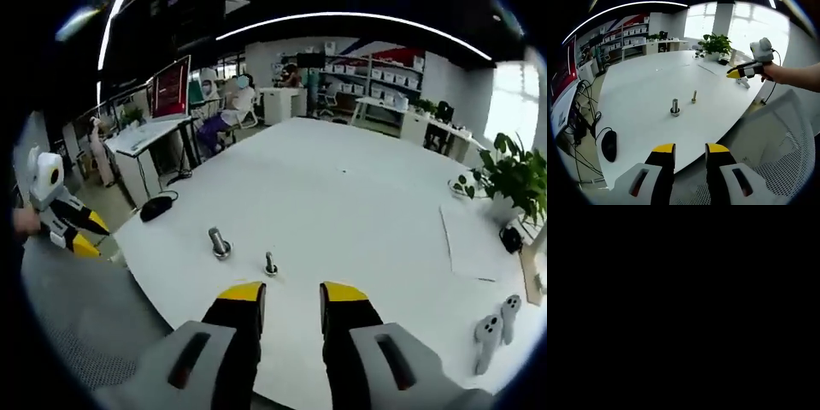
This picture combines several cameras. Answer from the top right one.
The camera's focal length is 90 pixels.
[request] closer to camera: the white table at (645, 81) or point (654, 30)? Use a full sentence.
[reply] Depth-wise, of the white table at (645, 81) and point (654, 30), the nearer is the white table at (645, 81).
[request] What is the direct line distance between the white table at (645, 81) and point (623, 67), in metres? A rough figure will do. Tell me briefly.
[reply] Straight-line distance, the white table at (645, 81) to point (623, 67): 0.46 metres.
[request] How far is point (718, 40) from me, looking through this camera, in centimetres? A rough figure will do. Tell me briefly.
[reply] From the lens, point (718, 40) is about 82 centimetres away.
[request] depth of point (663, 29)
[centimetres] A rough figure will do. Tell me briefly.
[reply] Looking through the camera, point (663, 29) is about 384 centimetres away.
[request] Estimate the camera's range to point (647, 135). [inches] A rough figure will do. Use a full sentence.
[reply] Relative to the camera, point (647, 135) sits at a depth of 10 inches.
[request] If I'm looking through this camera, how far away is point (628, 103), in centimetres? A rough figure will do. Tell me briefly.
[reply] The camera is separated from point (628, 103) by 34 centimetres.
